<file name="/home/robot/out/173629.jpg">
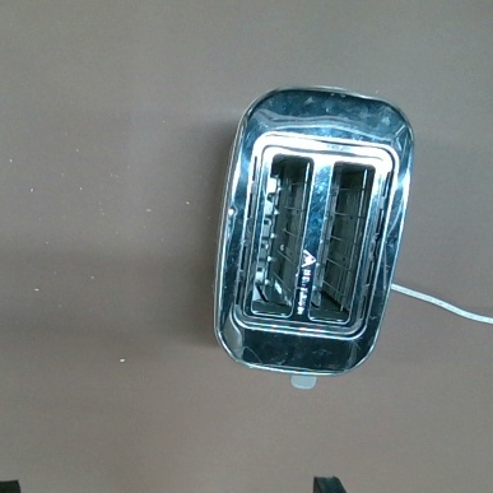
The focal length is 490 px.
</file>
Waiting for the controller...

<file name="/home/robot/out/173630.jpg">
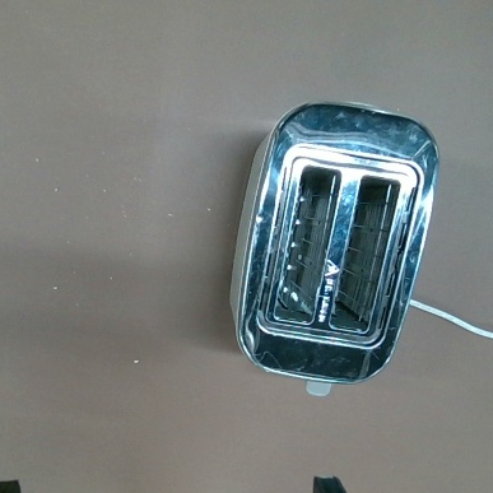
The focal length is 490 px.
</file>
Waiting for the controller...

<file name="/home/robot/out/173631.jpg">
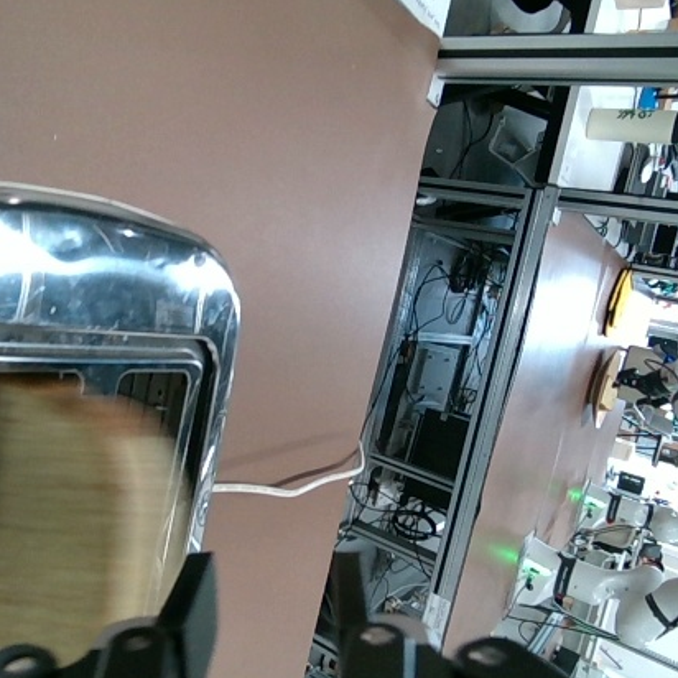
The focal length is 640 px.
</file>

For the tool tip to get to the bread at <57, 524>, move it 6.9 cm to the left, 0.4 cm up and 3.3 cm forward.
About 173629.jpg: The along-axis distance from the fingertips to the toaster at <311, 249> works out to 27.3 cm.
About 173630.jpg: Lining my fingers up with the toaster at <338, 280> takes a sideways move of 13.6 cm to the right.
